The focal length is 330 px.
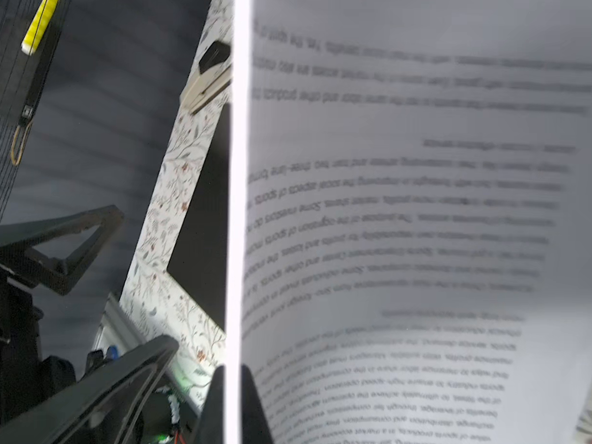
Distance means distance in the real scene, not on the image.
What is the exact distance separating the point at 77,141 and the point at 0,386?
53.5cm

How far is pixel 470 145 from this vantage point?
12.3 centimetres

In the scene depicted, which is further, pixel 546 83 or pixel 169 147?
pixel 169 147

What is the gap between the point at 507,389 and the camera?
175 millimetres

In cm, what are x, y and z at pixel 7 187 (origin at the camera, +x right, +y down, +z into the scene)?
(-49.8, -5.4, 47.5)

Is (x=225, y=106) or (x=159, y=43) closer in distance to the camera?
(x=225, y=106)

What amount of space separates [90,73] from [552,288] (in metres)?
0.68

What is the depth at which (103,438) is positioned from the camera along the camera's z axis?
150 millimetres

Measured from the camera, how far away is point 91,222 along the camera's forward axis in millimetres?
189

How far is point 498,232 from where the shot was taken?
5.57 inches

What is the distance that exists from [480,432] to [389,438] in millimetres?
45

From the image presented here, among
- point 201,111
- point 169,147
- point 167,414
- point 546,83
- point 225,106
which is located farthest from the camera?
point 169,147

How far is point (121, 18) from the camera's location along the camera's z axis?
0.55 m

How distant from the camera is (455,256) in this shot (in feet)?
0.46

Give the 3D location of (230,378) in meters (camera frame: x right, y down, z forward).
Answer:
(-0.016, 0.035, 0.078)

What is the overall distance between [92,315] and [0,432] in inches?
26.15

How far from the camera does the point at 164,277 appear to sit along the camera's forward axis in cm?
57.3

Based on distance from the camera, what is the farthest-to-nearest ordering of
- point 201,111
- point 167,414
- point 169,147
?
point 169,147
point 201,111
point 167,414

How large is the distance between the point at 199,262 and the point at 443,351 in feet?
1.40

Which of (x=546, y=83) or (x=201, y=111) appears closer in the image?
(x=546, y=83)

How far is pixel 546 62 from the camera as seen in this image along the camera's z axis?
120mm

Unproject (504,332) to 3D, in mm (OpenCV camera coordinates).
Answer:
(86, 43, 163)

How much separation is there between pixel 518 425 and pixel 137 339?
0.59m
